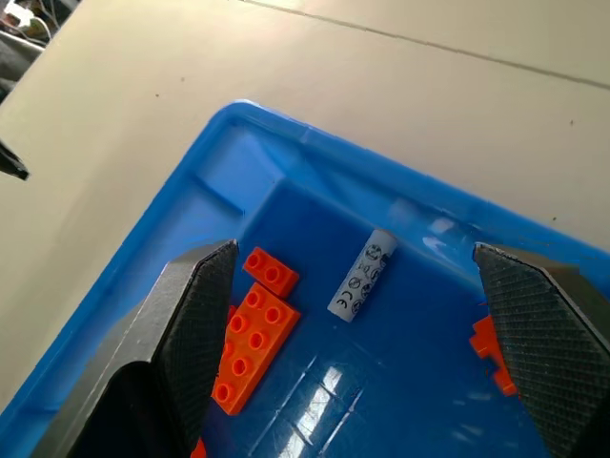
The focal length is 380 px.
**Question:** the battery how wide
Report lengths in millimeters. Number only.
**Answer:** 13

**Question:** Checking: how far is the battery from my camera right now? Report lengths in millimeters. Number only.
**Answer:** 184

